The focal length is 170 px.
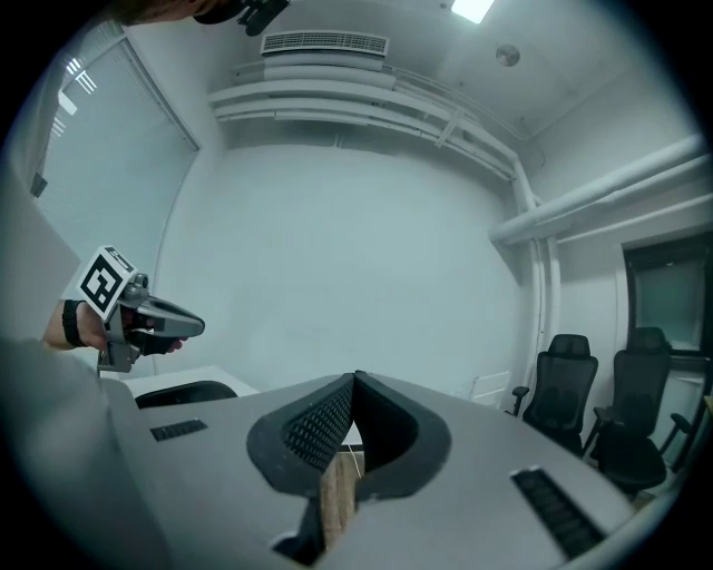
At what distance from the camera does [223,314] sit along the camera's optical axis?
1.05m

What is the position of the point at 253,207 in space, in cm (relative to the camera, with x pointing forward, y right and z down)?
(116.5, -83.6, -66.9)

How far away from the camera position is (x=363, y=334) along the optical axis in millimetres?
1183

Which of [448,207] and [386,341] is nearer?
[386,341]

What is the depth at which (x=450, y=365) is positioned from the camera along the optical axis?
4.110 ft

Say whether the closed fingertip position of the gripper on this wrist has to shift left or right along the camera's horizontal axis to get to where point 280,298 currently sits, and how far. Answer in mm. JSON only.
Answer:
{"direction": "left", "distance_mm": 531}

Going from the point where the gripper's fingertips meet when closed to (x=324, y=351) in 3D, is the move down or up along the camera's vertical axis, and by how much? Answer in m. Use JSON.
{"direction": "down", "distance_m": 0.380}

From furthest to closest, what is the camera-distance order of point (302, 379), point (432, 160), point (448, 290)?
point (432, 160) → point (448, 290) → point (302, 379)

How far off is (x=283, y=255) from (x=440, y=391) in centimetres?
167.8

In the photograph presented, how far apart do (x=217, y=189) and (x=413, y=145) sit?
202.5cm

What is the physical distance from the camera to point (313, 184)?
1.25 meters

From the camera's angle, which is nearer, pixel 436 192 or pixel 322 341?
pixel 322 341

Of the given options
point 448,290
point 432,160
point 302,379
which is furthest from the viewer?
point 432,160

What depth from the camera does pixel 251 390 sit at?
0.70 meters

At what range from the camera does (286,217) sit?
1.19 m

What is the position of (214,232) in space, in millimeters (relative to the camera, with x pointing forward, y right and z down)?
(1099, -1162, -473)

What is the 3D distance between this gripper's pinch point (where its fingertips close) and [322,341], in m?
1.10

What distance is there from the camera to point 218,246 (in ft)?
3.60

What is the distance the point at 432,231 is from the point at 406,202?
0.35 meters

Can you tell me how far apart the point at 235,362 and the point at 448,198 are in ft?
7.67

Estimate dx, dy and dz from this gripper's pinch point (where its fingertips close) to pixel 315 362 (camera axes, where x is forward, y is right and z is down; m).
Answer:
(1.011, -0.279, 0.460)

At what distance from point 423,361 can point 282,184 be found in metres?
1.86

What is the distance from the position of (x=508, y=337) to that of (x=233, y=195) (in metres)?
2.98

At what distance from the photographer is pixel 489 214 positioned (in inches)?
58.98

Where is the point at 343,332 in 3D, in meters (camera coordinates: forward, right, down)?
(1.166, -0.089, 0.301)

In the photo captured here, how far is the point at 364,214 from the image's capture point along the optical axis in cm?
128.1
